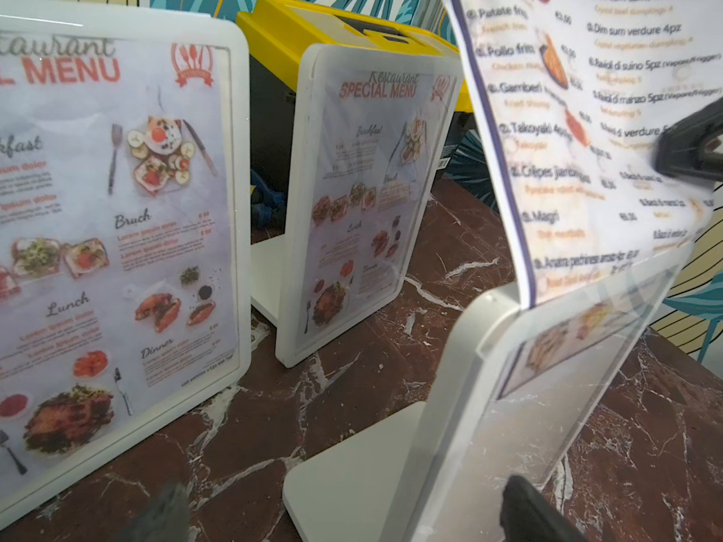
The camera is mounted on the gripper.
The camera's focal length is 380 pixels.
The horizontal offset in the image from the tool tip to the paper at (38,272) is 5 in left.
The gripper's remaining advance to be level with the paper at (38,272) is 3 in.
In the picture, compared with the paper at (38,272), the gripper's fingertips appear lower.
